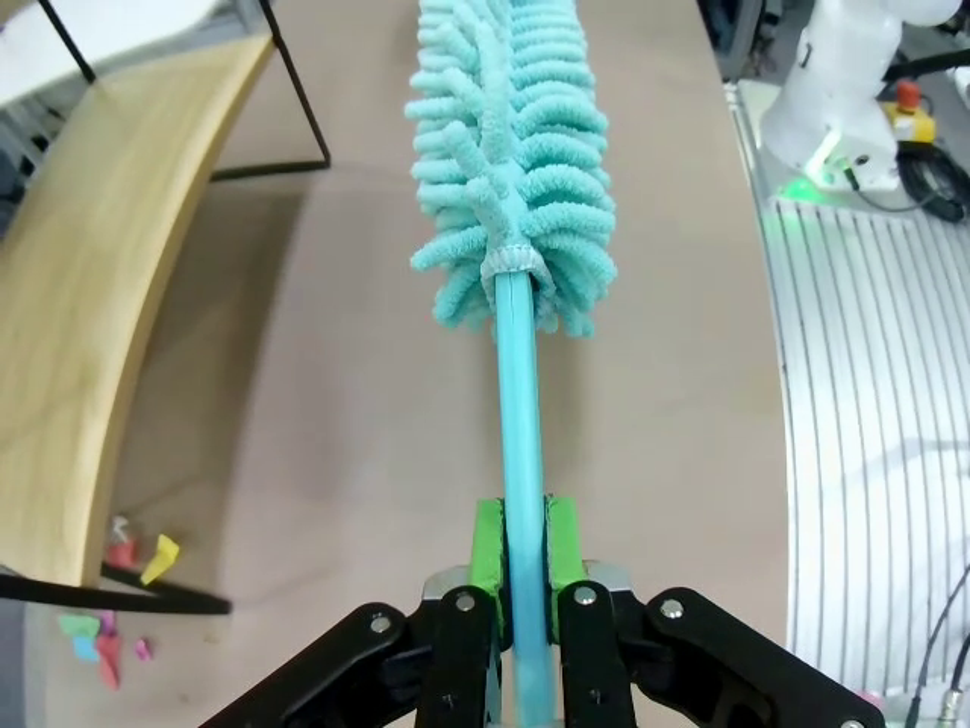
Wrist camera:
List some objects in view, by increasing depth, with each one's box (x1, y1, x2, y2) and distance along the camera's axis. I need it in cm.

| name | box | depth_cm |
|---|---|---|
| light wooden shelf | [0, 36, 271, 585] | 27.1 |
| pink paper piece | [99, 658, 120, 692] | 32.1 |
| blue paper piece | [73, 635, 100, 663] | 32.8 |
| red paper piece | [95, 634, 121, 690] | 33.0 |
| green paper piece | [58, 614, 100, 639] | 33.6 |
| pink paper piece | [99, 611, 117, 635] | 33.9 |
| yellow paper piece | [141, 534, 180, 585] | 35.7 |
| red paper piece | [106, 540, 136, 569] | 36.1 |

